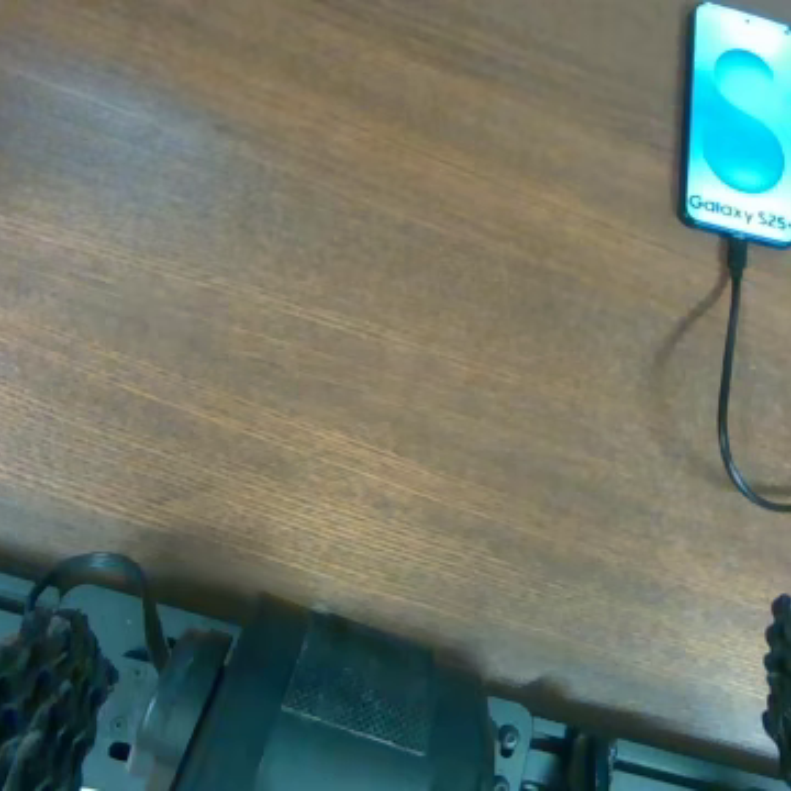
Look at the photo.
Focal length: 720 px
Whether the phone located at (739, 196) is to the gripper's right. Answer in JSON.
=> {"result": true}
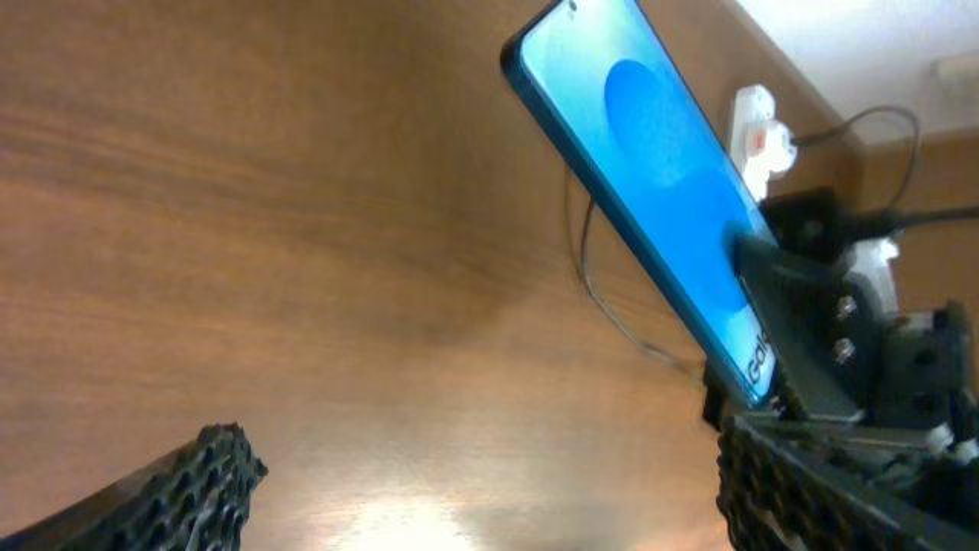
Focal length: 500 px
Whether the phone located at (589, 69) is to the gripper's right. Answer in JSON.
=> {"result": true}
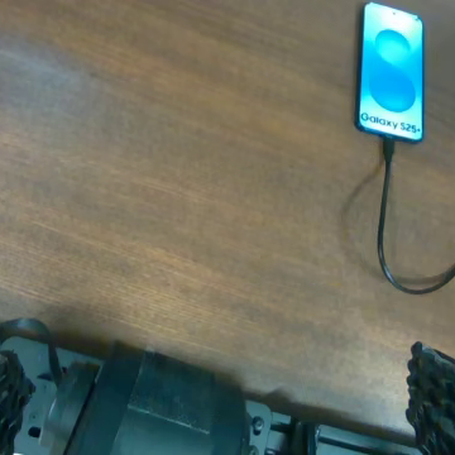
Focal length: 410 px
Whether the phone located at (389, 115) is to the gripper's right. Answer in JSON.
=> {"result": true}
